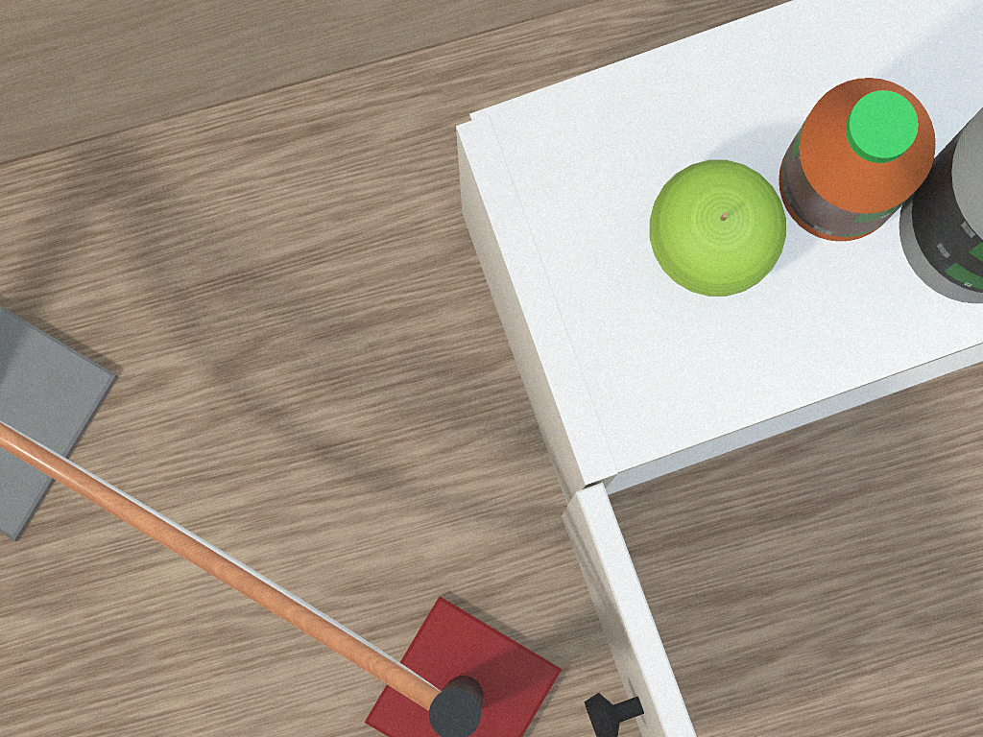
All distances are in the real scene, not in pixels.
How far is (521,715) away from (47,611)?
0.285m

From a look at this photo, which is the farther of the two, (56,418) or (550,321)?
(56,418)

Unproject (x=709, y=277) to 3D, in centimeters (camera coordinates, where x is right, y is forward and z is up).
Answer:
(10.3, 124.5, 4.3)

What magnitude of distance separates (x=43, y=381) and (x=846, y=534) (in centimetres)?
48.0

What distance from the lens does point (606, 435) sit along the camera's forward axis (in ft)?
4.221

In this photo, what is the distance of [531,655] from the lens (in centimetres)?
153.1

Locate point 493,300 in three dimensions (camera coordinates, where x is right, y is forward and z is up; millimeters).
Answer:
(1, 1564, 40)

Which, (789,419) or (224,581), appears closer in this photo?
(224,581)

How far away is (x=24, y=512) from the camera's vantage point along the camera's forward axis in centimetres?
153.9

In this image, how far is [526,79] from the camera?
1.580m

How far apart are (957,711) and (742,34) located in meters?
0.461

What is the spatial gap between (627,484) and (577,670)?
11.3 centimetres

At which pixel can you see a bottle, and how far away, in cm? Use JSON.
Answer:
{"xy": [856, 159], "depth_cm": 117.2}

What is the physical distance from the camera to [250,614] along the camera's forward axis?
1.548 metres

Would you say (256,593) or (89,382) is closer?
(256,593)

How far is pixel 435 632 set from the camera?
153.2 centimetres

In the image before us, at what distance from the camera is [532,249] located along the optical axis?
50.99 inches

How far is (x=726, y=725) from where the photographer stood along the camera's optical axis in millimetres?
1542
